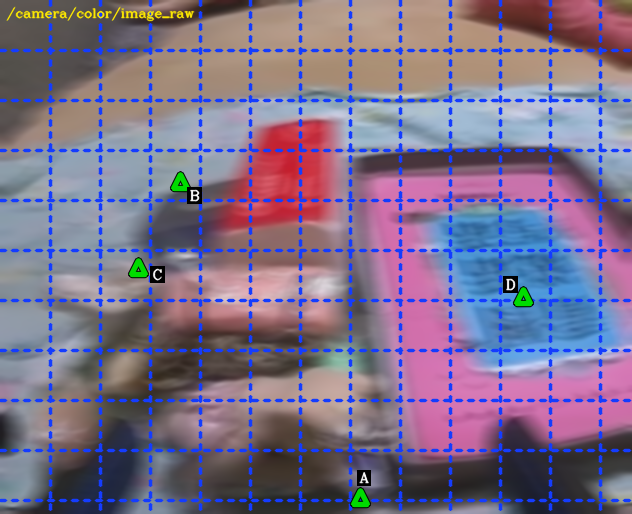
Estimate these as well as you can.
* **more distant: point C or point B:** point B
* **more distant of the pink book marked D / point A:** the pink book marked D
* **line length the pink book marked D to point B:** 405 mm
